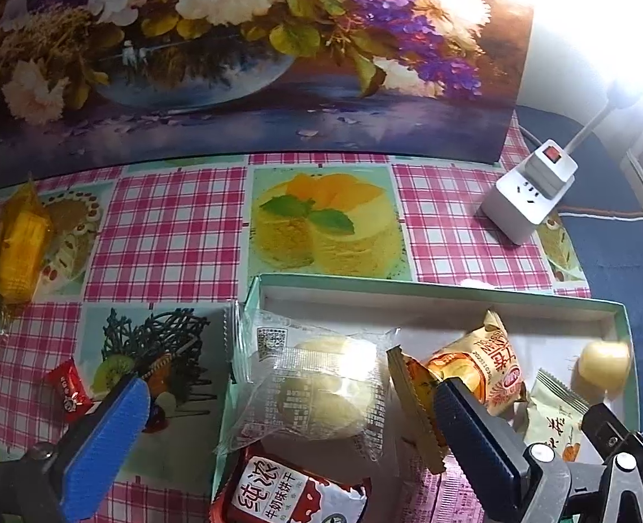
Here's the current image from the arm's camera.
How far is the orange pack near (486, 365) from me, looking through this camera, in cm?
About 16.2cm
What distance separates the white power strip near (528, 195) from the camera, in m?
About 0.244m
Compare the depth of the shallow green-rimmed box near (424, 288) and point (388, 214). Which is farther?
Point (388, 214)
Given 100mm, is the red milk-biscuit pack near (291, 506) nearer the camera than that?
Nope
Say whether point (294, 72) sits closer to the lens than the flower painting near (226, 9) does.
Nope
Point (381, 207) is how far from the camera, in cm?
About 26.5cm
